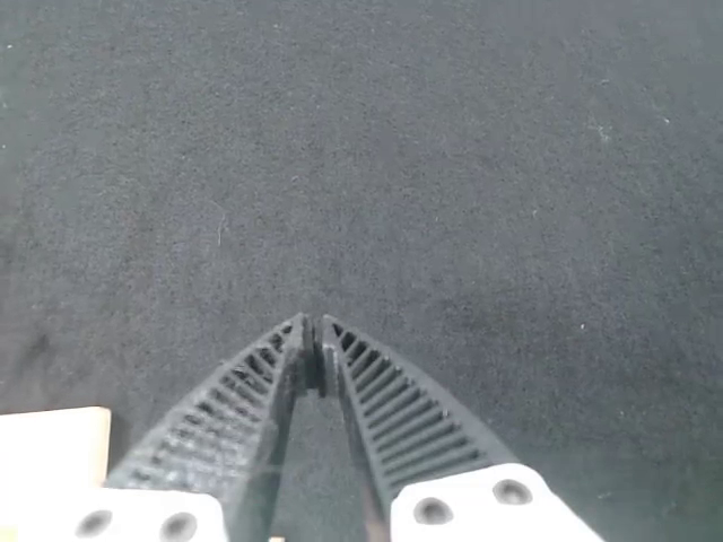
Question: what is distance of the spot at pixel (x=417, y=136) to the camera
(1) 50 mm
(2) 218 mm
(3) 104 mm
Answer: (2)

Question: whether the spot at pixel (x=88, y=254) is farther from the viewer than the spot at pixel (x=134, y=42)
(1) No
(2) Yes
Answer: (1)

Question: How far is the spot at pixel (x=627, y=210) from the spot at pixel (x=88, y=254)?
(1) 212 mm
(2) 89 mm
(3) 137 mm
Answer: (1)

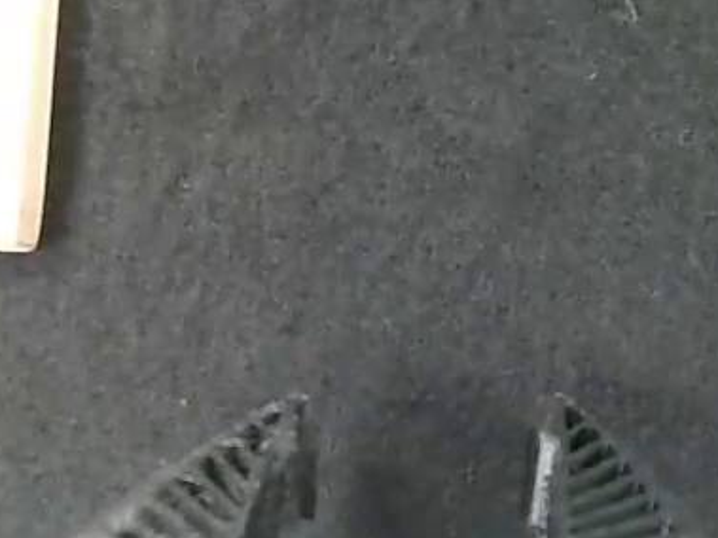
Question: what is distance of the spot at pixel (x=540, y=260) to the camera
(1) 135 mm
(2) 842 mm
(3) 249 mm
(4) 458 mm
Answer: (1)

Question: How far is the spot at pixel (x=44, y=46) from the spot at pixel (x=400, y=376)?
(1) 325 mm
(2) 665 mm
(3) 159 mm
(4) 78 mm
Answer: (4)

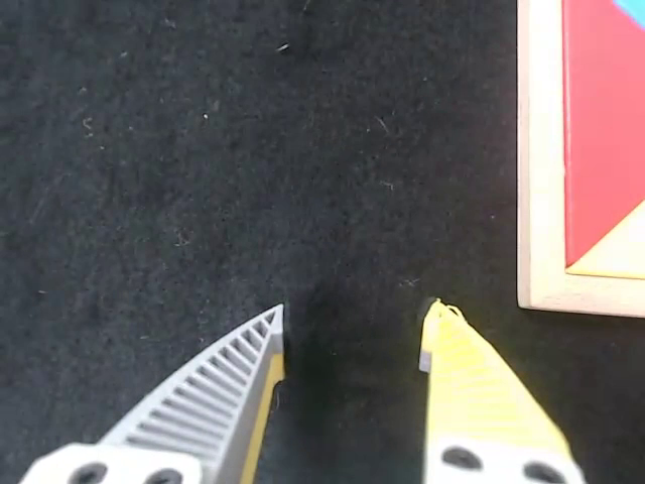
Question: what is distance of the spot at pixel (x=384, y=95) to the camera
(1) 229 mm
(2) 147 mm
(3) 94 mm
Answer: (2)

Question: How far is the spot at pixel (x=501, y=335) from the spot at pixel (x=61, y=158)?
(1) 99 mm
(2) 147 mm
Answer: (2)

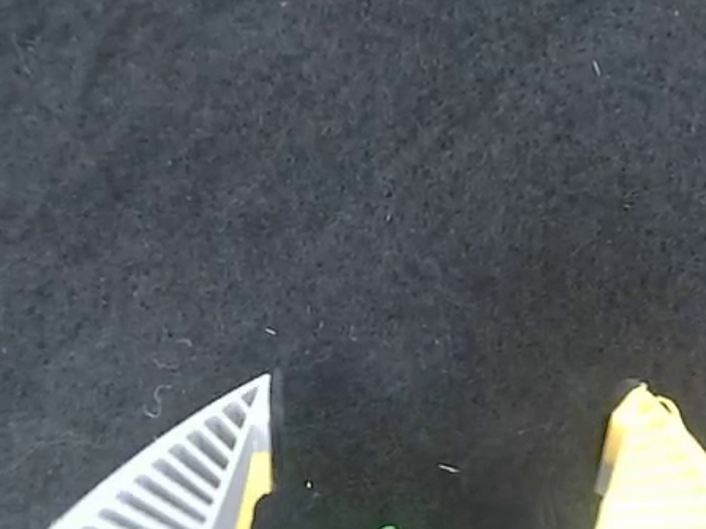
Question: what is distance of the spot at pixel (x=75, y=62) to the camera
(1) 139 mm
(2) 74 mm
Answer: (1)

Question: How far is the spot at pixel (x=75, y=62) from the spot at pixel (x=120, y=90)?
Answer: 10 mm

